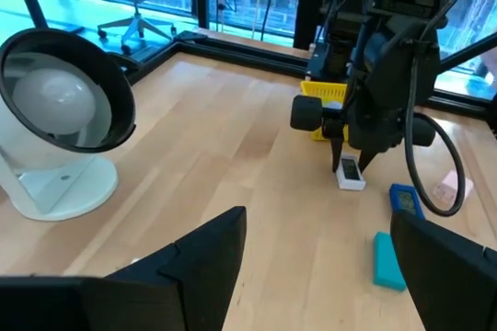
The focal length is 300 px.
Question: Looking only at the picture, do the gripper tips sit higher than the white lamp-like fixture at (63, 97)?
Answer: no

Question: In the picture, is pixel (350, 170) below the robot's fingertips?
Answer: no

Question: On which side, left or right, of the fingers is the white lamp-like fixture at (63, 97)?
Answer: left

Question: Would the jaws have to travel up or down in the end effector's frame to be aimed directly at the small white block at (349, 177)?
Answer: down

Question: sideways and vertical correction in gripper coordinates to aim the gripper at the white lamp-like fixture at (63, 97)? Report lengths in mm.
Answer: 209 millimetres to the left, 26 millimetres up

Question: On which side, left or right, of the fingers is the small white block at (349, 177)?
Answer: right

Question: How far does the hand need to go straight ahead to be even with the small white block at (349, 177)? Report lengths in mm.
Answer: 298 millimetres

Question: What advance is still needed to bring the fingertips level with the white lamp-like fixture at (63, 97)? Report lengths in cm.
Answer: 16.6 centimetres

